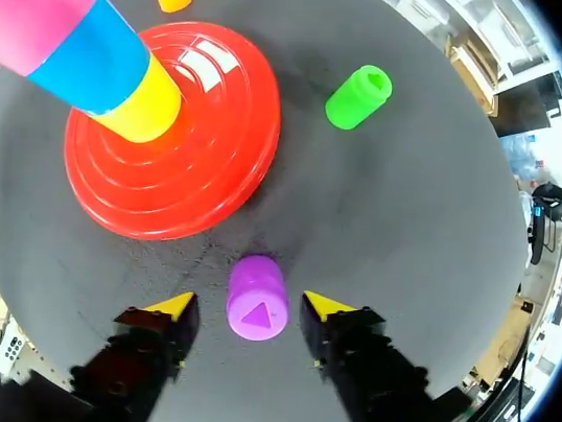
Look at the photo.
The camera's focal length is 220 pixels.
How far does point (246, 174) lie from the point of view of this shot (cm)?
12.4
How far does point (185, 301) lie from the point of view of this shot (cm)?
9.0
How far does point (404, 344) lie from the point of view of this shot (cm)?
17.2
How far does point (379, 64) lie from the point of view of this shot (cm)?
15.4
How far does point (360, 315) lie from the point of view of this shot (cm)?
7.7
